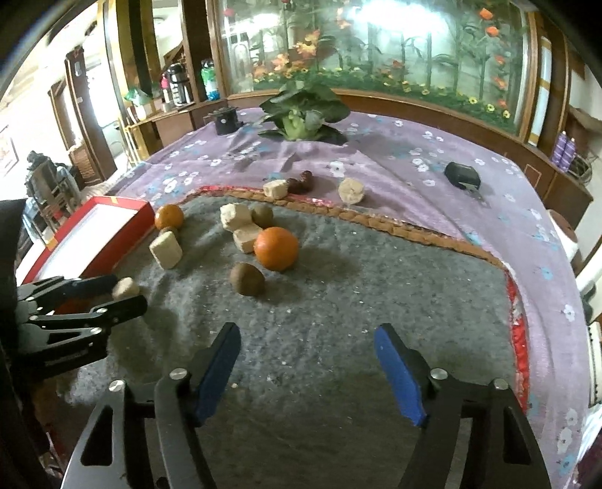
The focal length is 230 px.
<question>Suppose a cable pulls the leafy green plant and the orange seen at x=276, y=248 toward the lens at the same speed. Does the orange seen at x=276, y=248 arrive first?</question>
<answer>yes</answer>
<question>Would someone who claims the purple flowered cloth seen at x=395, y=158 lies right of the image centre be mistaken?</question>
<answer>no</answer>
